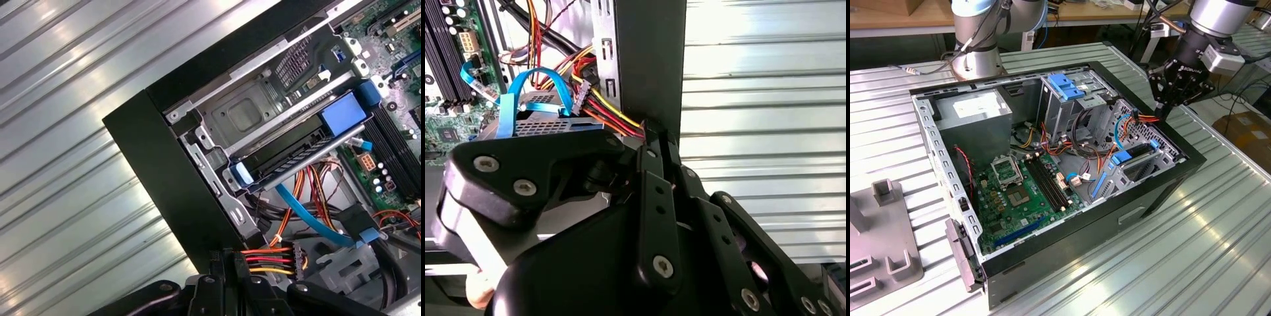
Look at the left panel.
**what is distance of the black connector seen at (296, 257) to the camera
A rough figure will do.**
Approximately 169 millimetres.

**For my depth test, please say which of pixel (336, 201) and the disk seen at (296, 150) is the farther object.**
I think pixel (336, 201).

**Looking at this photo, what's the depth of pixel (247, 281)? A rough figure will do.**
Looks like 106 millimetres.

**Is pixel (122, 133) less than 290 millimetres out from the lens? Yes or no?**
Yes.

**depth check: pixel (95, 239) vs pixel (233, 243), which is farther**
Farther: pixel (95, 239)

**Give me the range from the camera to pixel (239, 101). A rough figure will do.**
Roughly 336 millimetres.

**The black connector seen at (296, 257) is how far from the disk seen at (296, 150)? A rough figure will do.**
Somewhere around 73 millimetres.

